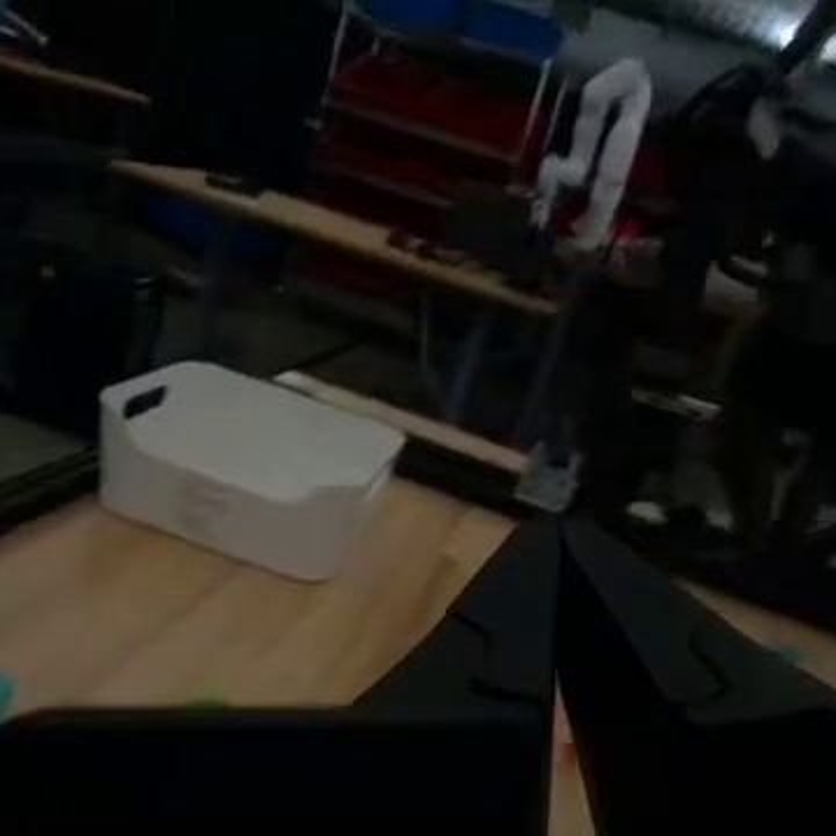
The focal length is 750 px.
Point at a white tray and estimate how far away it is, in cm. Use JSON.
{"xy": [247, 460], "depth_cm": 61.3}
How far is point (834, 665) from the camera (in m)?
0.638
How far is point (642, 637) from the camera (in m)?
0.069
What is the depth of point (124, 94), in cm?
333.1
